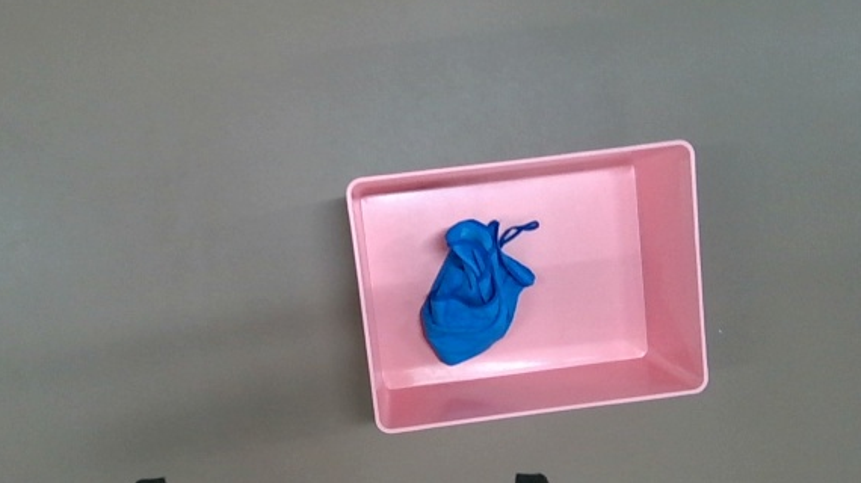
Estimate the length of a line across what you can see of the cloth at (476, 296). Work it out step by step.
True span ≈ 14.8 cm
Edges: (455, 364), (498, 232)
Span in the image = sqrt((498 - 455)^2 + (364 - 232)^2) = 139 px
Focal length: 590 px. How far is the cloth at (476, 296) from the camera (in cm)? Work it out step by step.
Depth = focal length * true span / span in the image = 590 * 14.8 / 139 = 62.8 cm
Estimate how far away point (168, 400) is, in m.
0.64
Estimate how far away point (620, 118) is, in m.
0.61
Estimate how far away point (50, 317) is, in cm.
62.5
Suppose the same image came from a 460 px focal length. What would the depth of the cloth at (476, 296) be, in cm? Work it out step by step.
Depth = focal length * true span / span in the image = 460 * 14.8 / 139 = 49.0 cm
